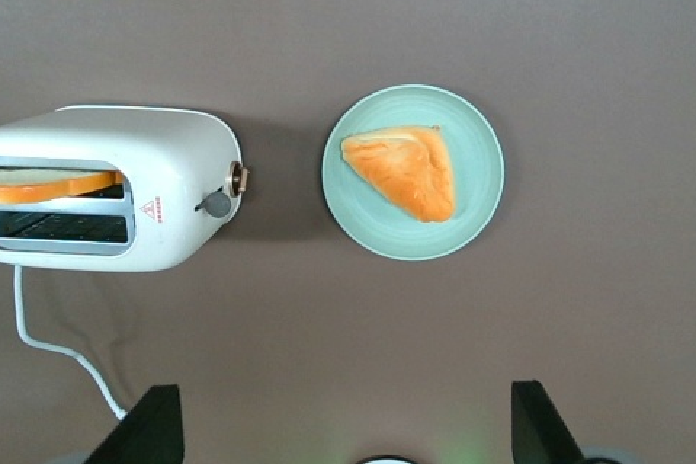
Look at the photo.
(1) Looking at the image, is the toaster near [90, 208] situated on the gripper's left or right?
Solution: Easy: left.
(2) Is the button near [215, 202] sitting left or right of the fingertips?
Solution: From what I can see, left.
